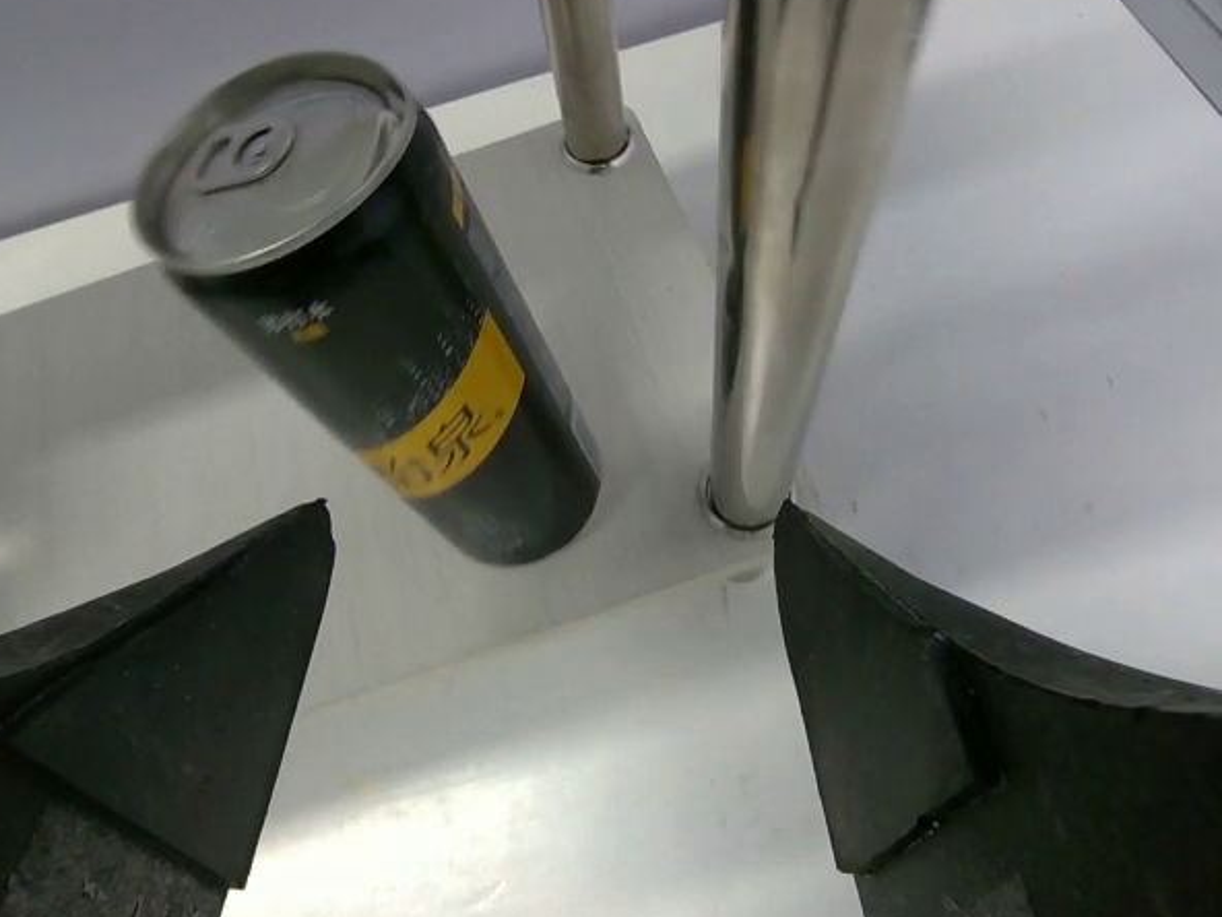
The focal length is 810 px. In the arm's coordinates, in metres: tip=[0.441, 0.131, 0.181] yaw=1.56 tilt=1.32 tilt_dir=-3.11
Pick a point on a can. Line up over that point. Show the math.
Can: at (306, 209)
Where the gripper would land: (641, 673)
Offset right in the image: about -0.031 m
Offset up in the image: about 0.041 m
Image right, in the arm's axes = (cos(yaw), sin(yaw)) = (cos(1.56), sin(1.56)) = (0.011, 1.000)
Image up, in the arm's axes = (-sin(yaw), cos(yaw)) = (-1.000, 0.011)
Move = offset right * image right + offset up * image up = -0.031 * (0.011, 1.000) + 0.041 * (-1.000, 0.011) = (-0.041, -0.031) m
New position = tip + move = (0.441, 0.131) + (-0.041, -0.031) = (0.400, 0.100) m
Distance to move = sqrt((-0.041)^2 + (-0.031)^2) = 0.051 m
Lined up already (within 0.02 m)? 0.051 >= 0.02, so no
